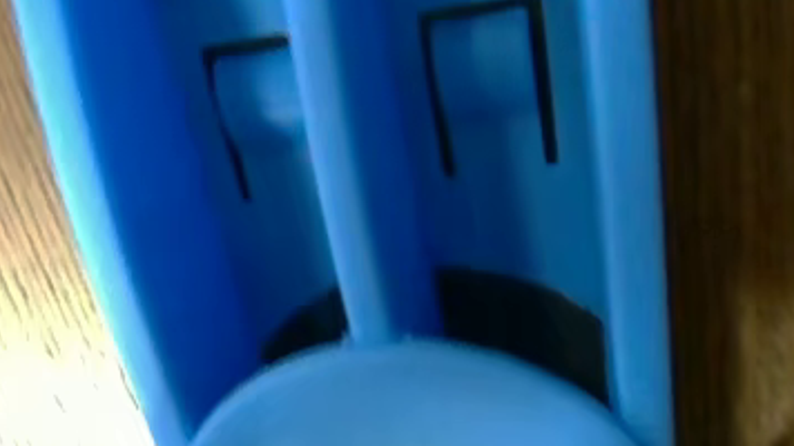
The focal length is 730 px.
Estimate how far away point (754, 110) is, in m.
0.08
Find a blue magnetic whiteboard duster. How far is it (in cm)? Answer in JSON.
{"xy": [340, 56], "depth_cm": 6.0}
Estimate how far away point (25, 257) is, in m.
0.10
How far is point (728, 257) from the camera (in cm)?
8.4
